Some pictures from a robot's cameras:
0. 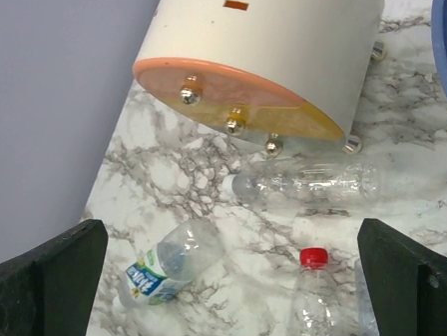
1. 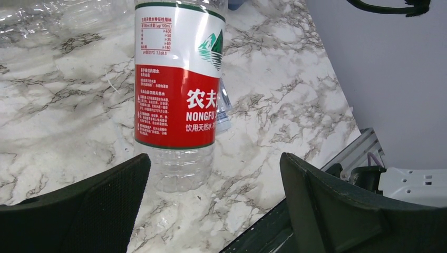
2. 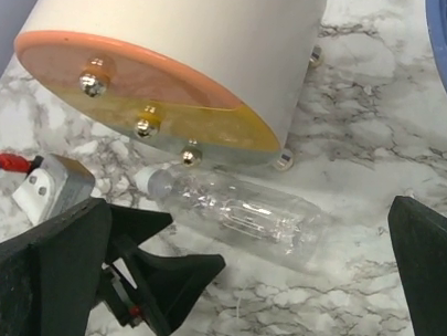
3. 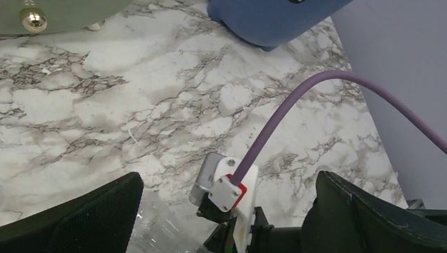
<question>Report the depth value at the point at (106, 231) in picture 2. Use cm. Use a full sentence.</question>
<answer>The depth of the point at (106, 231) in picture 2 is 15.3 cm.</answer>
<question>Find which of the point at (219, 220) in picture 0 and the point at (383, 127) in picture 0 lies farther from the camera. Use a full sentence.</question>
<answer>Of the point at (219, 220) in picture 0 and the point at (383, 127) in picture 0, the one farther from the camera is the point at (219, 220) in picture 0.</answer>
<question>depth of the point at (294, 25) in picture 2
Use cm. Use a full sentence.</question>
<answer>The picture puts the point at (294, 25) in picture 2 at a depth of 39.7 cm.</answer>
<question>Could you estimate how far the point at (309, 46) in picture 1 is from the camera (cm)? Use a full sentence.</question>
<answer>The point at (309, 46) in picture 1 has a depth from the camera of 61.0 cm.</answer>
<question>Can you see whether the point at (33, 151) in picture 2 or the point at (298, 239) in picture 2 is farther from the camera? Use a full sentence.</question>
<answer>Of the point at (33, 151) in picture 2 and the point at (298, 239) in picture 2, the one sitting further away is the point at (33, 151) in picture 2.</answer>
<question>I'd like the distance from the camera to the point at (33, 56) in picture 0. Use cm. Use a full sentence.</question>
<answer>The point at (33, 56) in picture 0 is at a depth of 80.3 cm.</answer>
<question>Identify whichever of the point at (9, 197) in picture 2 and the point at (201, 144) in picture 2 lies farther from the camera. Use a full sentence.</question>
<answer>Measured from the camera, the farther of the point at (9, 197) in picture 2 and the point at (201, 144) in picture 2 is the point at (9, 197) in picture 2.</answer>
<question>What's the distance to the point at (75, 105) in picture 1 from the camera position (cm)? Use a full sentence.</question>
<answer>The camera sees the point at (75, 105) in picture 1 at a depth of 30.5 cm.</answer>
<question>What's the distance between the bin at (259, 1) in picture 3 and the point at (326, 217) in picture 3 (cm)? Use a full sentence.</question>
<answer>A straight line from the bin at (259, 1) in picture 3 to the point at (326, 217) in picture 3 would be 39.2 cm long.</answer>
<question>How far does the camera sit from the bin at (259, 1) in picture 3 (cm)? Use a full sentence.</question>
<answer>The range from the camera to the bin at (259, 1) in picture 3 is 45.4 cm.</answer>
